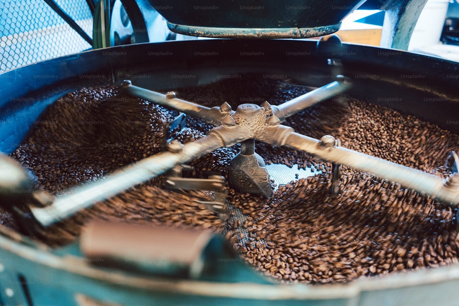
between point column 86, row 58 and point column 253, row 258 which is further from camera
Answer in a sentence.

From the camera's viewpoint, the farther of point column 86, row 58 and point column 253, row 258 is point column 86, row 58.

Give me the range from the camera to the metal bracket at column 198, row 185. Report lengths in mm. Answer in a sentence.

The metal bracket at column 198, row 185 sits 702 mm from the camera.

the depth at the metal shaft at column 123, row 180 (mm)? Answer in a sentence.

The metal shaft at column 123, row 180 appears at a camera distance of 636 mm.

